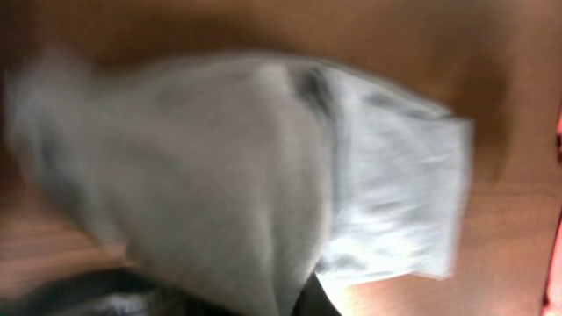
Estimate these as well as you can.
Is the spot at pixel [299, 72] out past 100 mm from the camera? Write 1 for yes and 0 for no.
1

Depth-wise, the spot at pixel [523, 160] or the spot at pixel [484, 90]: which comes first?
The spot at pixel [484, 90]

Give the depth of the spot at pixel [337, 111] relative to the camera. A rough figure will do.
About 255 mm

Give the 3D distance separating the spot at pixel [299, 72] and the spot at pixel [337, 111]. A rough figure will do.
About 49 mm

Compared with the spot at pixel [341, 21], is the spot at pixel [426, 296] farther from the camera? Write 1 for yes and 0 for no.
1

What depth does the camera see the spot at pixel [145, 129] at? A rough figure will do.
About 182 mm

